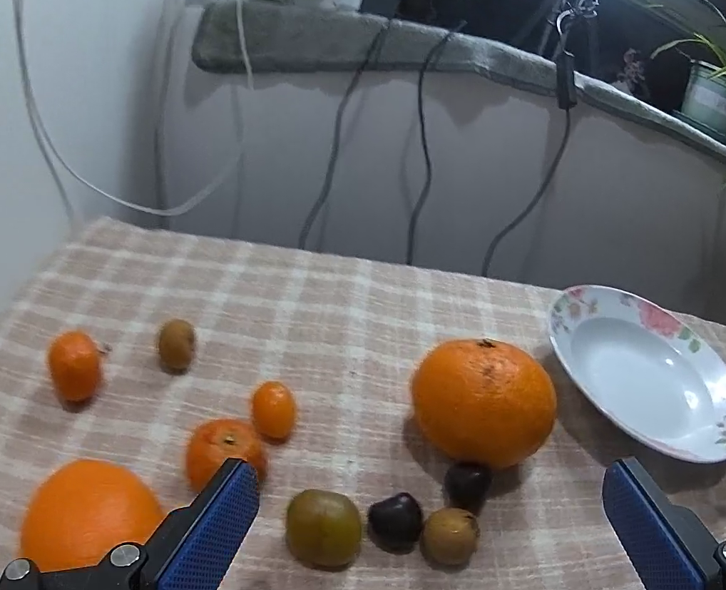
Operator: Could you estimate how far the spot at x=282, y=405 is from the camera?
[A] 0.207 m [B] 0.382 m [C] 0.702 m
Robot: A
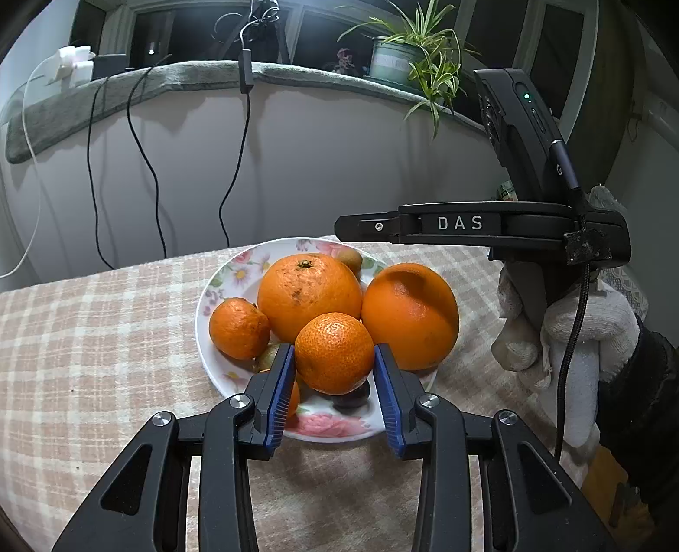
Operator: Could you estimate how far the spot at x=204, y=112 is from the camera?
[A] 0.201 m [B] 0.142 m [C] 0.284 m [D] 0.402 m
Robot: C
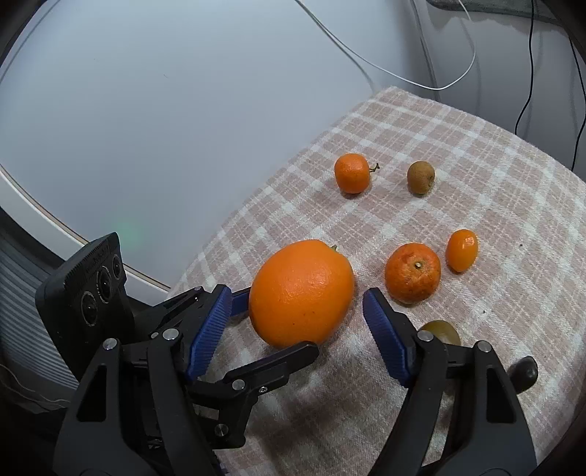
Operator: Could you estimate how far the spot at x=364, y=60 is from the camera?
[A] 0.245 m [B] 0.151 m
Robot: A
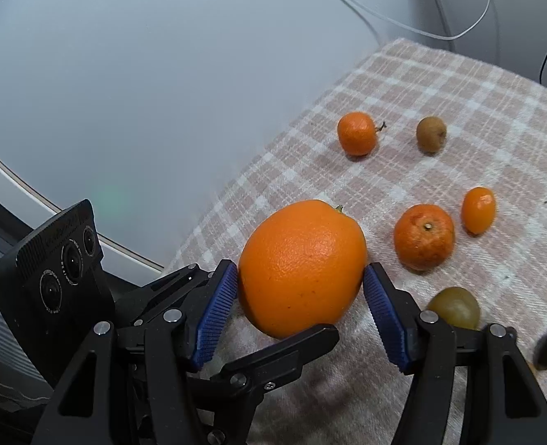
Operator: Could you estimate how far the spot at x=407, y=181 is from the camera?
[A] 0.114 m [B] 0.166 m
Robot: B
